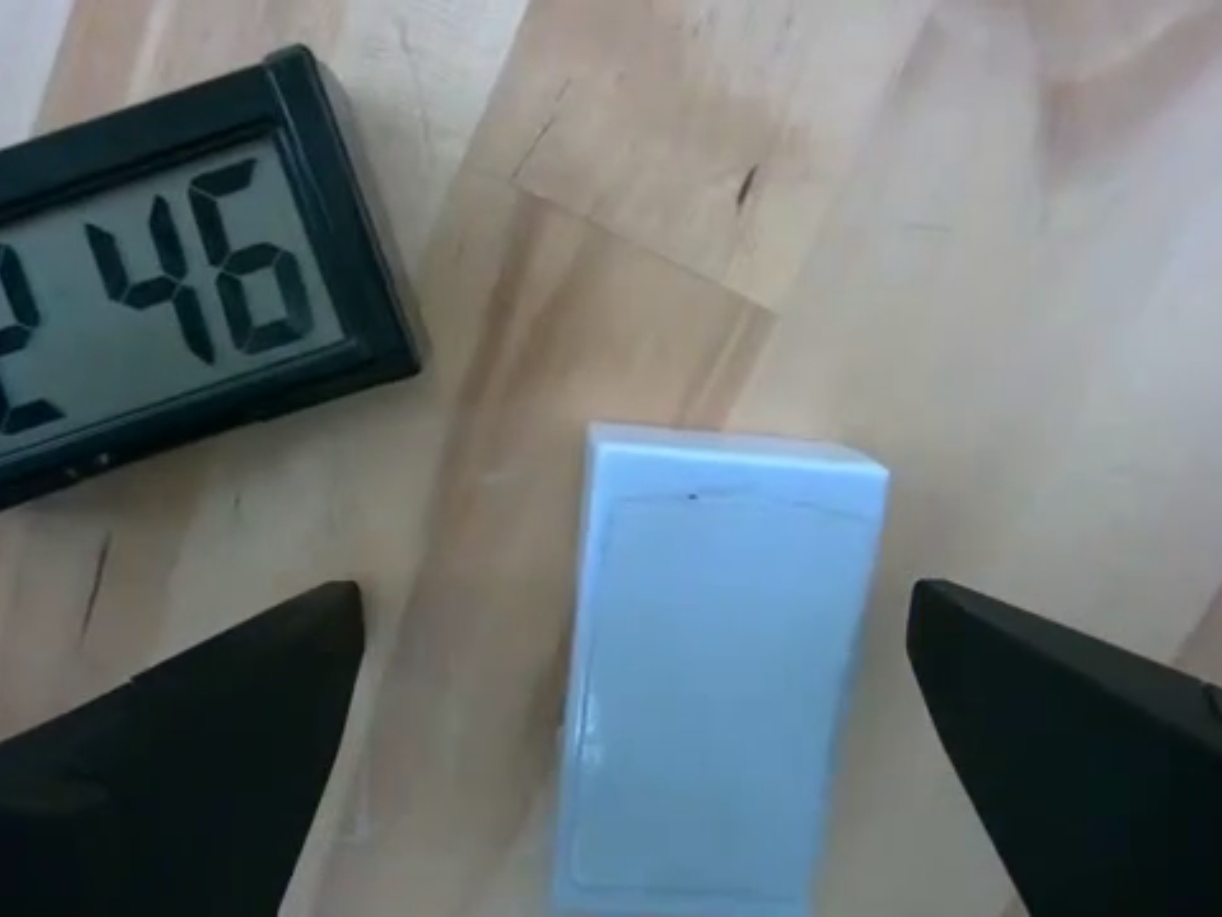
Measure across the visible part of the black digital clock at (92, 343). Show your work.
Actual size ≈ 3.2 cm
Edge pixels: (25, 143), (131, 459)
Size in pixels = sqrt((131 - 25)^2 + (459 - 143)^2) = 333 px
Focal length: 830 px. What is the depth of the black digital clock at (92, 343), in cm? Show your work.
Depth = focal length * actual size / size in pixels = 830 * 3.2 / 333 = 8.0 cm
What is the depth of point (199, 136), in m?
0.080
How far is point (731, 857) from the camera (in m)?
0.100
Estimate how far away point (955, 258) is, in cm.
9.9
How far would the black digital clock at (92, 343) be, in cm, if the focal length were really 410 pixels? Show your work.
Depth = focal length * actual size / size in pixels = 410 * 3.2 / 333 = 3.9 cm
